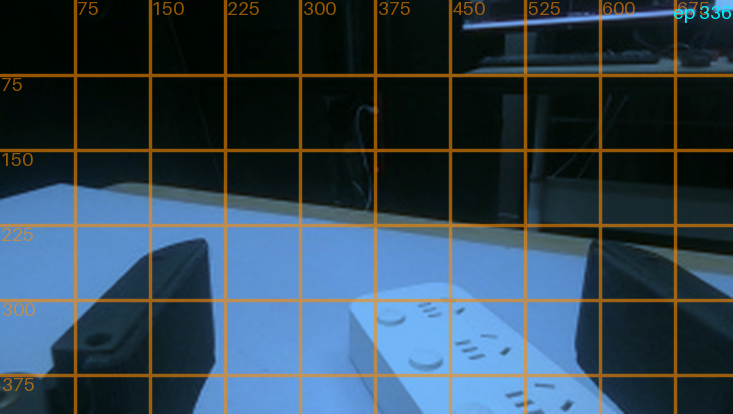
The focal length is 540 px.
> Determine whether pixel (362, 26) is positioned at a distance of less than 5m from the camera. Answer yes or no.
yes
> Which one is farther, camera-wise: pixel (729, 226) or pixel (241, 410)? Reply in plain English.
It's pixel (729, 226).
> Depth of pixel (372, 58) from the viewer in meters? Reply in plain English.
I'd say 2.22m.
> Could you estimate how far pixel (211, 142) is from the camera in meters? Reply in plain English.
1.71m, roughly.
